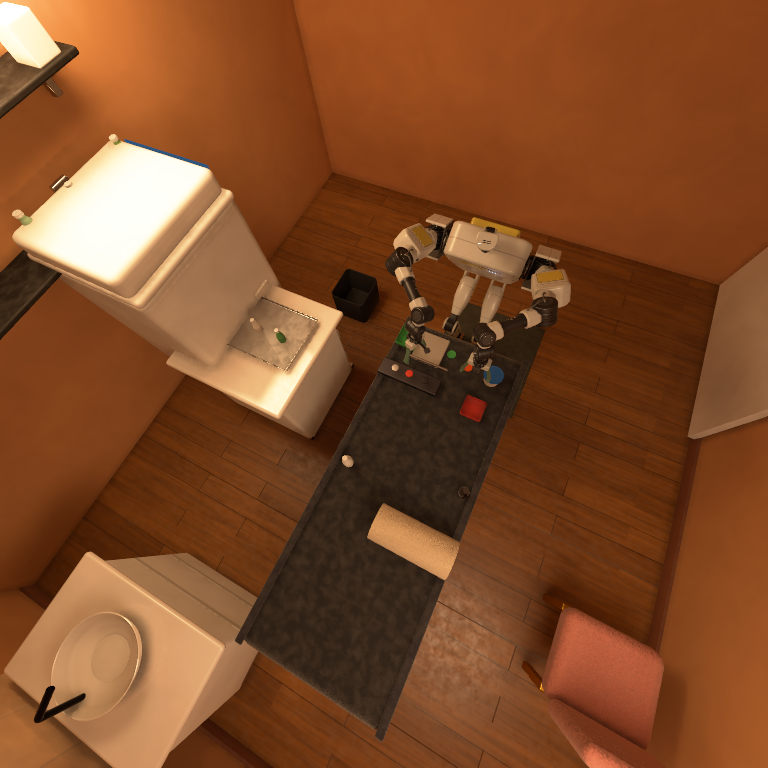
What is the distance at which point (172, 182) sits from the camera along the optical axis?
167.1 cm

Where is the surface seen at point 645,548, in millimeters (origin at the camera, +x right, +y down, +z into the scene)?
(1706, 1073, 2372)

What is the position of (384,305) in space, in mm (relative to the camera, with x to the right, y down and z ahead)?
(4, -696, 3226)

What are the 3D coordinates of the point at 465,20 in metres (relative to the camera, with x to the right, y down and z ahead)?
(0.514, -2.292, 2.293)

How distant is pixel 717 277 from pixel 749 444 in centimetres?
165.0

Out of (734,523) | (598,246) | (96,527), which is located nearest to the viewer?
(734,523)

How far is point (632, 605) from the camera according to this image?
2.263m

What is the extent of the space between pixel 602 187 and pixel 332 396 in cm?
262.3

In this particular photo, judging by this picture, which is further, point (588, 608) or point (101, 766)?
point (588, 608)

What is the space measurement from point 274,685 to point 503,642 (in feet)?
4.731

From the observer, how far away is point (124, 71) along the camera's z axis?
1.893 metres

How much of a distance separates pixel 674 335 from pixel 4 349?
4420 mm

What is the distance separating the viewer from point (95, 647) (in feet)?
5.354

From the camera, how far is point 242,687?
2.262 meters

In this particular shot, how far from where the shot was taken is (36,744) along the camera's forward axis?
148.8cm

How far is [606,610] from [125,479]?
3498 millimetres

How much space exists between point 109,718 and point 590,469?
293.7cm

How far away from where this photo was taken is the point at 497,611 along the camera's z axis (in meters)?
2.307

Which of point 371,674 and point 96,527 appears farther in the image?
point 96,527

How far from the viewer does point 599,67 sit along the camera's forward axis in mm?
2199

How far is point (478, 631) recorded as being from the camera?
7.465 feet

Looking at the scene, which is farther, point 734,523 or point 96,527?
point 96,527

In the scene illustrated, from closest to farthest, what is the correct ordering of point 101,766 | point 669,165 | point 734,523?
point 101,766 < point 734,523 < point 669,165
